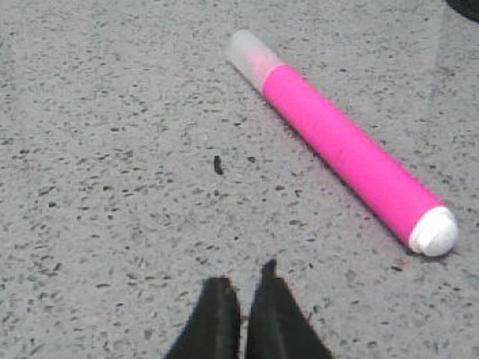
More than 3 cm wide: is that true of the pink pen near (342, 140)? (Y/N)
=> N
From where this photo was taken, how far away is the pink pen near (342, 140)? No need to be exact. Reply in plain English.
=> 22 cm, roughly.
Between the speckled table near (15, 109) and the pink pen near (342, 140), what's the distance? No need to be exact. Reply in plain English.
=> 13 cm or so.
